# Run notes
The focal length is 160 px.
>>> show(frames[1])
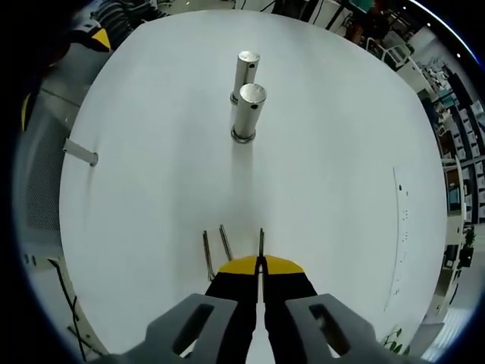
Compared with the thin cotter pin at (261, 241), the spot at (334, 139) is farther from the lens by 3.5 centimetres.
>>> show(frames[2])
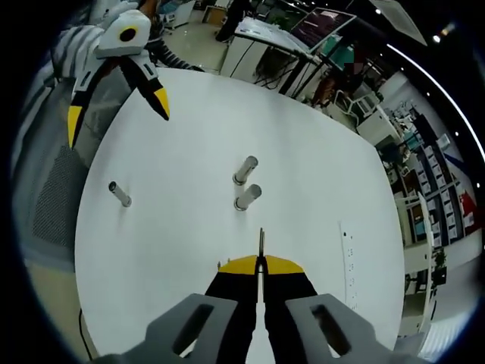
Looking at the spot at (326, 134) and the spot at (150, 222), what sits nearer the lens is the spot at (150, 222).
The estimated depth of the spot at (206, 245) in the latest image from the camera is 22.7 centimetres.
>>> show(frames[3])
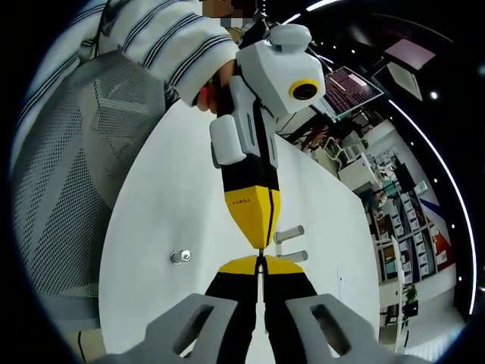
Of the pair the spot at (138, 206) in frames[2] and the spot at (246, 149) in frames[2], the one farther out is the spot at (246, 149) in frames[2].
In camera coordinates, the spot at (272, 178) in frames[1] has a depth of 15.9 centimetres.
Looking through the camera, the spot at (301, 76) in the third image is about 10.1 centimetres away.
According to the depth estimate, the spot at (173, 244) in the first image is 13.3 centimetres from the camera.
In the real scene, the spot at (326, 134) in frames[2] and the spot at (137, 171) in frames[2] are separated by 56.2 centimetres, point to point.
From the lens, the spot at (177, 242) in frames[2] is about 21.1 centimetres away.
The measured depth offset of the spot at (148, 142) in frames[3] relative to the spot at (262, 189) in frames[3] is 13.0 centimetres.
